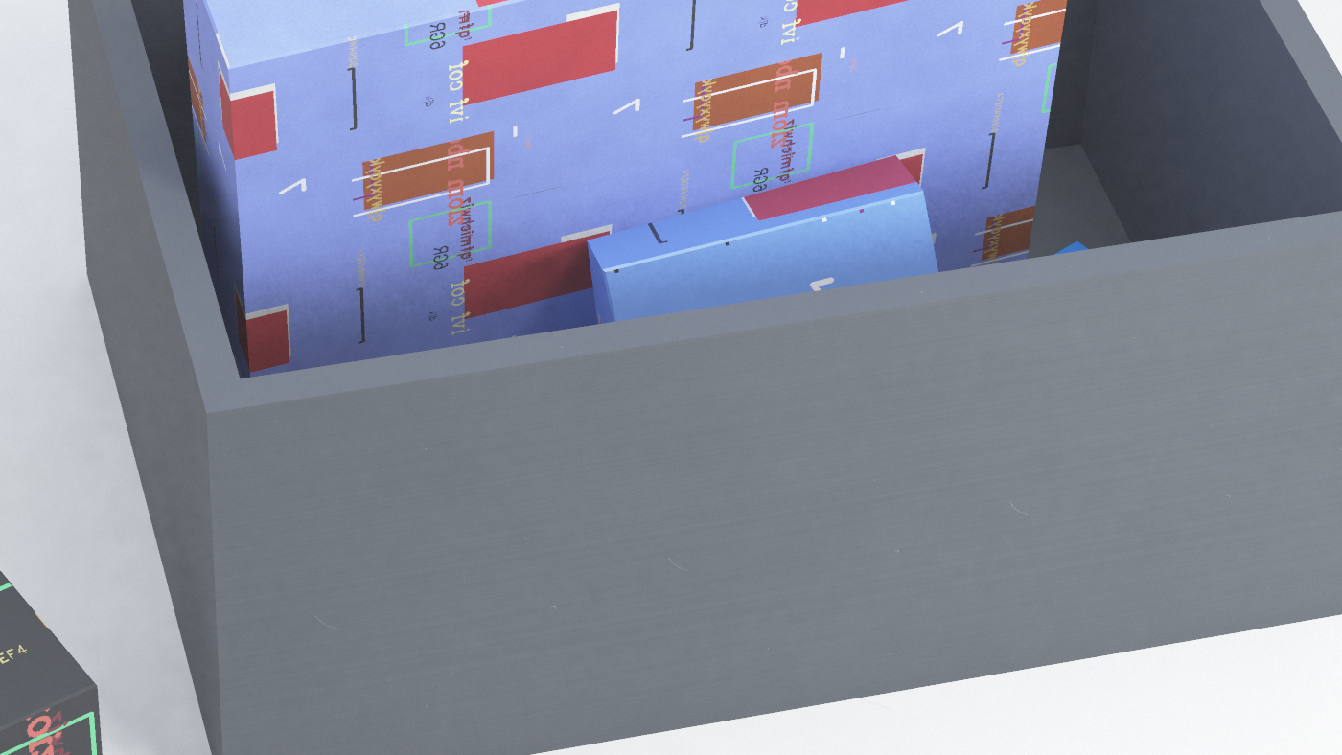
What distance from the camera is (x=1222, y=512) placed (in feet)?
4.78

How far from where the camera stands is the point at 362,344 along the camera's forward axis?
1.45 meters

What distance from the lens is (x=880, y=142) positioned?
57.24 inches

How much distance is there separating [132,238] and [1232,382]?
0.35 meters

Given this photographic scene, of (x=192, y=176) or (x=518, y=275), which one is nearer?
(x=518, y=275)

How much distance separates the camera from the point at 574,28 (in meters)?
1.36

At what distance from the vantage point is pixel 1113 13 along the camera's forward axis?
161.8cm

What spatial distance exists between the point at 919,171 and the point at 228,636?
27.7 cm

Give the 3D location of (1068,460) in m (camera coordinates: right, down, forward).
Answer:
(0.124, 0.026, 1.421)

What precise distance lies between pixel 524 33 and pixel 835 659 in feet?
0.79

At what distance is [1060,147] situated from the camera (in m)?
1.68

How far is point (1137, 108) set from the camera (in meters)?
1.61

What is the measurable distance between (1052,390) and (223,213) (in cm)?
26.2

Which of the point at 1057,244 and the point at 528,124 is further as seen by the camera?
the point at 1057,244

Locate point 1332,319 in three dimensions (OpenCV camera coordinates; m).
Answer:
(0.205, -0.018, 1.409)

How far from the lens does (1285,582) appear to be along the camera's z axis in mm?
1488

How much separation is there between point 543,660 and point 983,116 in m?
0.23

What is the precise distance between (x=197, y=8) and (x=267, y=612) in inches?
7.22

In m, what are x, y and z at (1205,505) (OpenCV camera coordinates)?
(0.171, 0.041, 1.452)

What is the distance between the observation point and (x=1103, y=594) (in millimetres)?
1468
